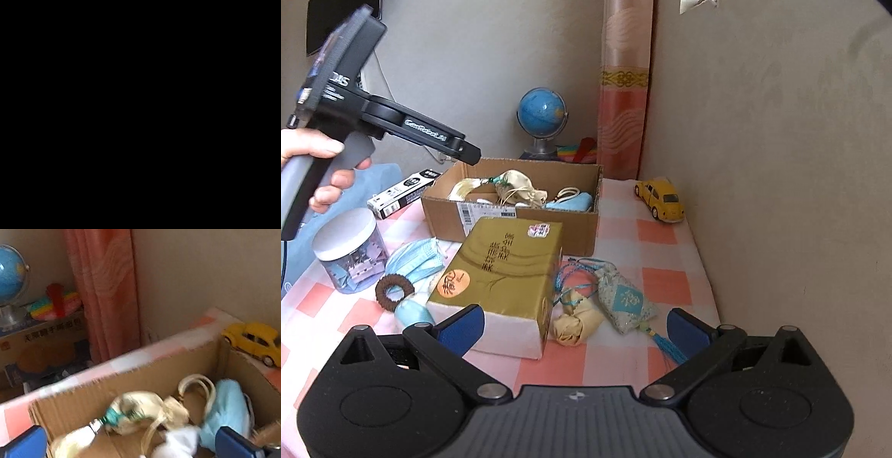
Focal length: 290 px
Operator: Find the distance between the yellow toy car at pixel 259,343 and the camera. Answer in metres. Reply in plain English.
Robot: From the viewpoint of this photo, the yellow toy car at pixel 259,343 is 0.395 m away.
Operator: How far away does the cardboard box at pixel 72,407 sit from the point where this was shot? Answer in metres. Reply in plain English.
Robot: In camera coordinates, the cardboard box at pixel 72,407 has a depth of 0.288 m.
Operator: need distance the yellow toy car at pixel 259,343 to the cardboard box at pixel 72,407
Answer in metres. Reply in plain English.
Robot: From the yellow toy car at pixel 259,343 to the cardboard box at pixel 72,407 it is 0.273 m.
